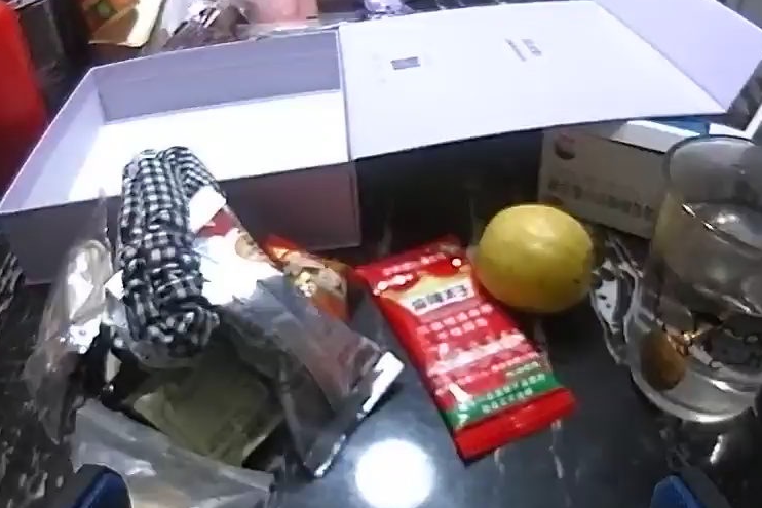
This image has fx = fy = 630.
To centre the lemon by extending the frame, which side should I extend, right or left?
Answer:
Right
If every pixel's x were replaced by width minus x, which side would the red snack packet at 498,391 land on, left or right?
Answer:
Left
